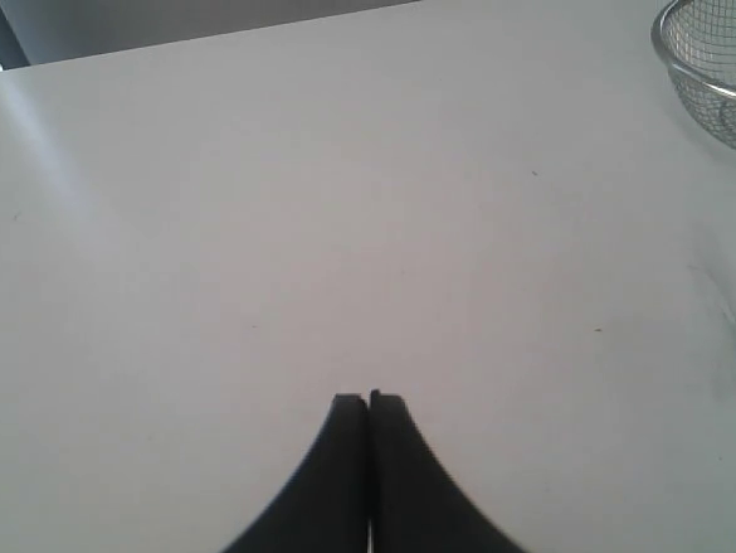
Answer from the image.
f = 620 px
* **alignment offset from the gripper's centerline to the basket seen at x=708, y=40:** right 236 millimeters, up 71 millimeters
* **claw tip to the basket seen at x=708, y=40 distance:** 430 millimeters
